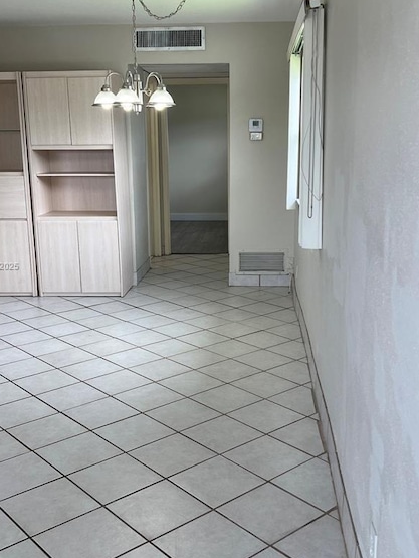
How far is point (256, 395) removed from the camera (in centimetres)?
361

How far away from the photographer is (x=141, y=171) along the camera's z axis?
267 inches

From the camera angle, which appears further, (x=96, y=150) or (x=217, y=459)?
(x=96, y=150)

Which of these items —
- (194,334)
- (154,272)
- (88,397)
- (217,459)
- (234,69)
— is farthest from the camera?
(154,272)

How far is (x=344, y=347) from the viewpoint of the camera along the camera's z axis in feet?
8.02

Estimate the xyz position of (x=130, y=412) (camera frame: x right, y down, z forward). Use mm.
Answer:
(-444, 747, 3422)

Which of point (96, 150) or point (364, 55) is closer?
point (364, 55)

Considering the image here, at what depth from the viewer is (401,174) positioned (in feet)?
4.81

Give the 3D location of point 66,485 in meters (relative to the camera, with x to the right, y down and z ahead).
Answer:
(-0.64, 0.92, 2.73)

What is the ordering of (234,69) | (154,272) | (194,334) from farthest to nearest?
(154,272), (234,69), (194,334)

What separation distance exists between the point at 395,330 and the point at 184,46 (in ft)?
16.0

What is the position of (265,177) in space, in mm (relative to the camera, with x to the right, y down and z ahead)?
(562, -1015, 6059)

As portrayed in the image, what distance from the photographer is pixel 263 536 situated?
2356mm

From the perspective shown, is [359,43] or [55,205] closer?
[359,43]

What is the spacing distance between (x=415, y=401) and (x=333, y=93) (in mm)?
1888

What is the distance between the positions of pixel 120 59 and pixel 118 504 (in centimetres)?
447

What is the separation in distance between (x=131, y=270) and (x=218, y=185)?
5279mm

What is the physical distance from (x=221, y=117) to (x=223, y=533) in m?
9.43

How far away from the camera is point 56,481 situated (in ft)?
9.06

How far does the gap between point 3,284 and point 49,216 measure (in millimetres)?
807

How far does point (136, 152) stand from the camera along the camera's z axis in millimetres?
6470

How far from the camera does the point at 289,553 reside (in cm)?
226

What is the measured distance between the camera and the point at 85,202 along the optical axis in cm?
629
